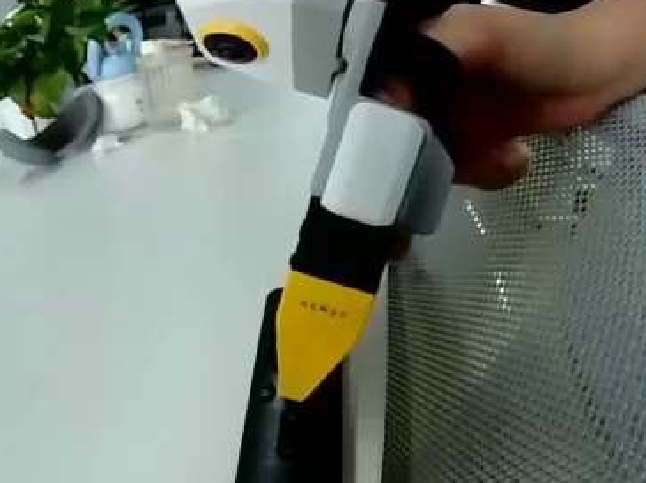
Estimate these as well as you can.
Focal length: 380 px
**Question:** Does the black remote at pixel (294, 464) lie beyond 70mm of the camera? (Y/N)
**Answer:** Y

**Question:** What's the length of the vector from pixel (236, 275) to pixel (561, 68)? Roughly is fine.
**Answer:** 20cm

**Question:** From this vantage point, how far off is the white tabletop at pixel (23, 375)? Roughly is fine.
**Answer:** 14cm

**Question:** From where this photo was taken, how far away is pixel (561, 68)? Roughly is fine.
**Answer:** 10cm

